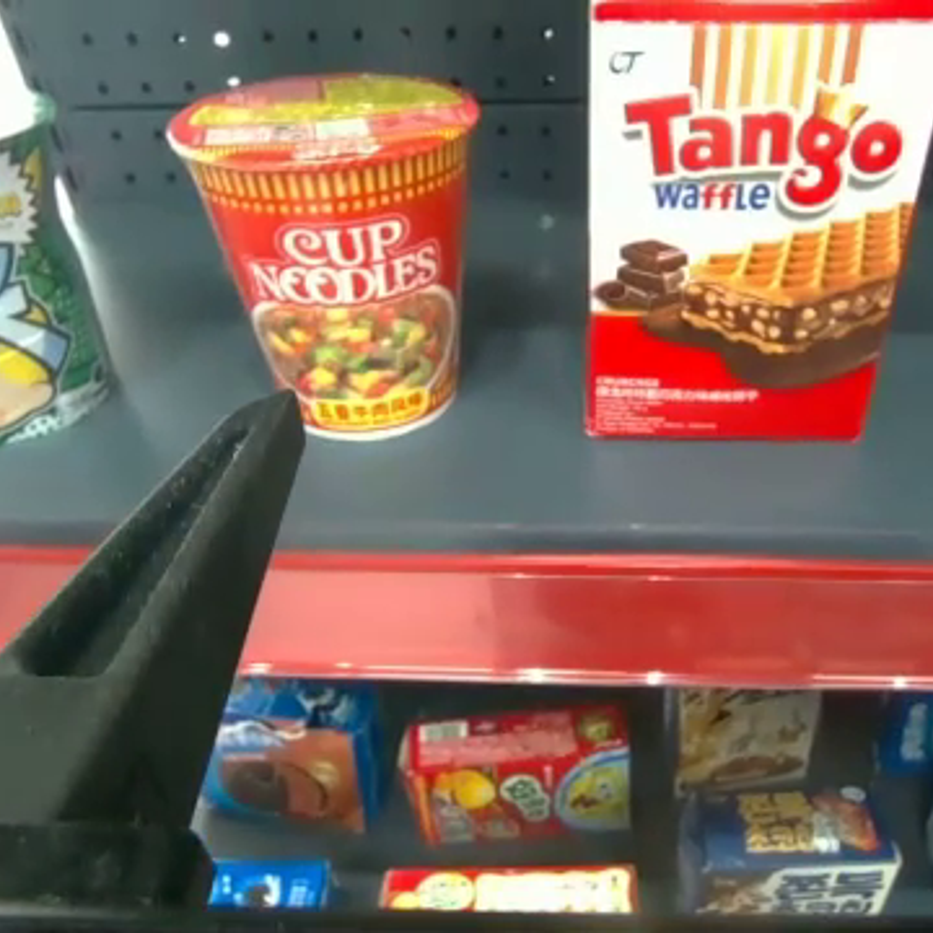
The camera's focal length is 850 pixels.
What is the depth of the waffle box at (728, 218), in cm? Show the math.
True size ≈ 9.5 cm
Edge pixels: (590, 218), (912, 220)
Size in pixels = √((912 - 590)² + (220 - 218)²) = 322 px
Depth = focal length · true size / size in pixels = 850 · 9.5 / 322 = 25.1 cm
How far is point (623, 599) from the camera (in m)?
0.261
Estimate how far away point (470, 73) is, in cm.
45.9
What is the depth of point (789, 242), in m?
0.255
